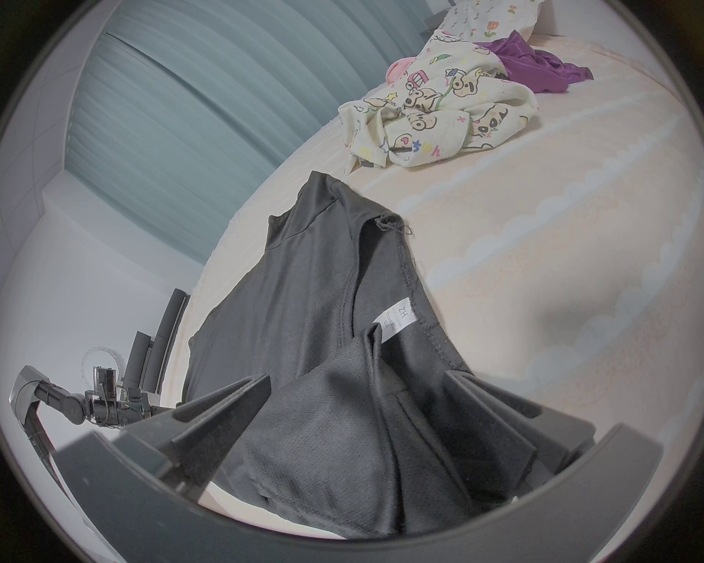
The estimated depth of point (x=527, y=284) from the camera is 8.0 cm.
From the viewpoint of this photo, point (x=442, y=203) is 14.2 cm away.
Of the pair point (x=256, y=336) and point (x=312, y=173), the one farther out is point (x=312, y=173).
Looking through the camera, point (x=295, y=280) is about 21.2 cm away.
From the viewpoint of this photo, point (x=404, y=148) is 20.5 cm away.
